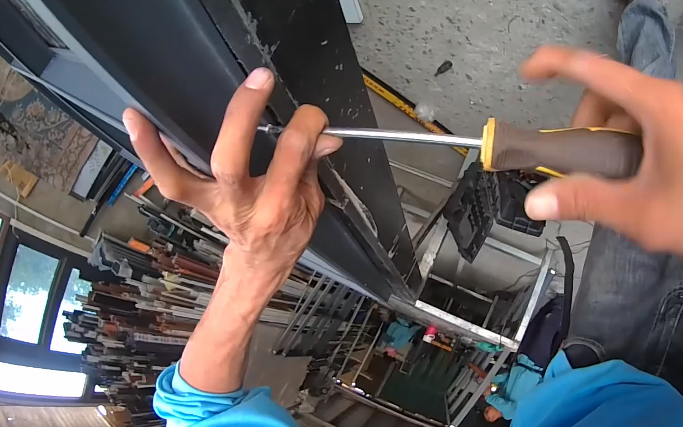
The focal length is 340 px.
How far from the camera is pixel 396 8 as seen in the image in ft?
3.12

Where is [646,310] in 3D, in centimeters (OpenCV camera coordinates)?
(33.5, 11.3, 25.3)

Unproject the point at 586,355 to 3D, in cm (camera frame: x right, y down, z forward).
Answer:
(27.9, 17.0, 29.4)

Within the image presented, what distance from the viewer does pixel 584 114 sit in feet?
0.46

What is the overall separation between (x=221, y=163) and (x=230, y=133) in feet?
0.05

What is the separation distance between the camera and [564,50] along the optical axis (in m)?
0.12

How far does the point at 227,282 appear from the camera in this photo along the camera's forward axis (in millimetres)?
256

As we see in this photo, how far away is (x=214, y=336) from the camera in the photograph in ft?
0.88

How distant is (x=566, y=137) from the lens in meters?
0.13

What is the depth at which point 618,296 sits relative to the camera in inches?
11.39

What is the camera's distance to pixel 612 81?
0.10 metres

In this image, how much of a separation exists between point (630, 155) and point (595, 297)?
30.0cm

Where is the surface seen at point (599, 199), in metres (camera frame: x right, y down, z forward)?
(0.107, -0.006, 0.113)

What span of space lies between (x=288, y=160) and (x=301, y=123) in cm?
2.1

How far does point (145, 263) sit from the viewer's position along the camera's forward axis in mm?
2128

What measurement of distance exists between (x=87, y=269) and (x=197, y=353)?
2.51 metres
